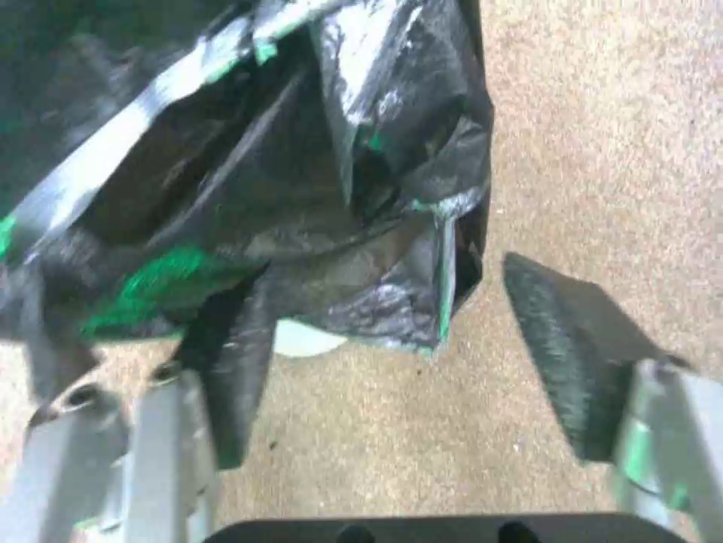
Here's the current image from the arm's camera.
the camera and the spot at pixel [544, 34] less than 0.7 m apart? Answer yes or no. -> yes
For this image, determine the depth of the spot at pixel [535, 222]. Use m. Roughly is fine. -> 0.35 m.
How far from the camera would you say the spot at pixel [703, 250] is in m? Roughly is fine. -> The depth is 0.32 m.
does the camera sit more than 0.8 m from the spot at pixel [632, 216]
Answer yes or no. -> no
